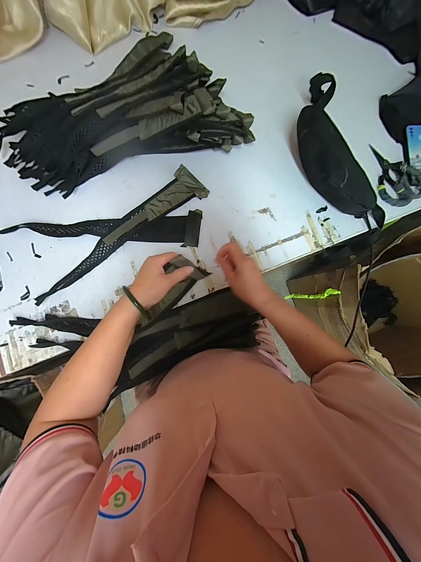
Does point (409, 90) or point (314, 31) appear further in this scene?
point (314, 31)

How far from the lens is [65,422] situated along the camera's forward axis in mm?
275

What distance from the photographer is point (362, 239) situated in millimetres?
689

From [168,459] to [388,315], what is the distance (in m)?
1.397

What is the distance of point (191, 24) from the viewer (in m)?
0.558

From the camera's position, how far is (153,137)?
468 mm

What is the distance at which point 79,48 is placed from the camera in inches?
21.52

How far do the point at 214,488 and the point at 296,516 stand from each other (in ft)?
0.234

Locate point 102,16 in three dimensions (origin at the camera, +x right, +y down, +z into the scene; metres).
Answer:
(-0.292, -0.716, 0.543)

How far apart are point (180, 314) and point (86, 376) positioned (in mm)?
212

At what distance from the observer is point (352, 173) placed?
460 millimetres

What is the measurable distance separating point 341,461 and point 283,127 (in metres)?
0.680

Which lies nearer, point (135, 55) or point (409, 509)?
point (409, 509)

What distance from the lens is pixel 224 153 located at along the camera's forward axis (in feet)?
1.707

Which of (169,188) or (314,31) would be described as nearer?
(169,188)

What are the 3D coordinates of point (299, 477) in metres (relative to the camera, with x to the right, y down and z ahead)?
(0.075, 0.165, 0.168)

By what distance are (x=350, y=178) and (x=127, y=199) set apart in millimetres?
535

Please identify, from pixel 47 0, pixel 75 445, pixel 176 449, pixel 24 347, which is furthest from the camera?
pixel 47 0

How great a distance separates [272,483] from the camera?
15.0cm

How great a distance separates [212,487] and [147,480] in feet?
0.227

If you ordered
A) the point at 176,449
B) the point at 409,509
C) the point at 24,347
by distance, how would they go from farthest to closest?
the point at 24,347 → the point at 176,449 → the point at 409,509

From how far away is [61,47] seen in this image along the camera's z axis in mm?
541

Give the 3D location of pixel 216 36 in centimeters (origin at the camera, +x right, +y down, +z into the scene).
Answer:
(1.6, -67.9, 55.7)
